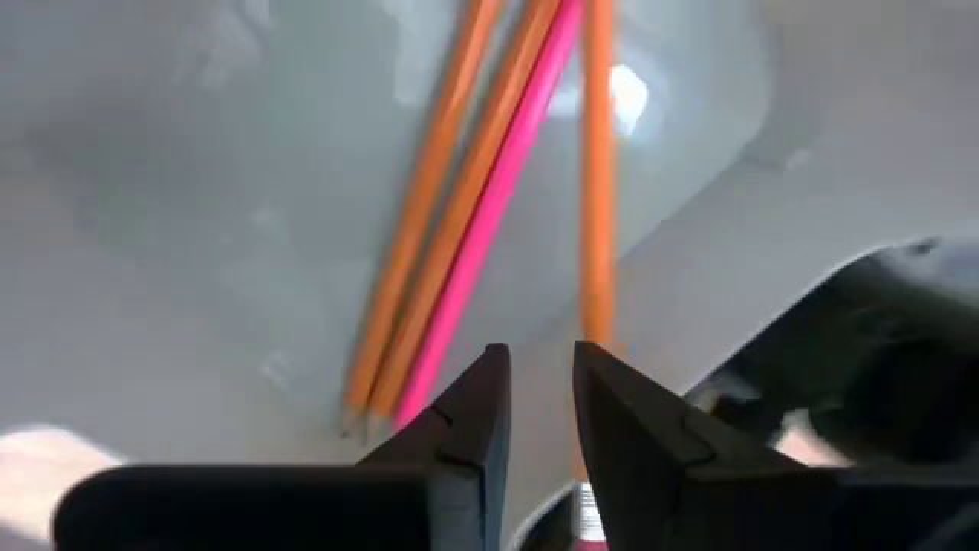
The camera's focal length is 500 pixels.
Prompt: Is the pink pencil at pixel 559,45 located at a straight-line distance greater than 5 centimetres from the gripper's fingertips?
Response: Yes

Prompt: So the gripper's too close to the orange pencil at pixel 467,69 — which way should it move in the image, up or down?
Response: Down

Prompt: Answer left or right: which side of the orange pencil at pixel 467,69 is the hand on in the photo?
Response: Right

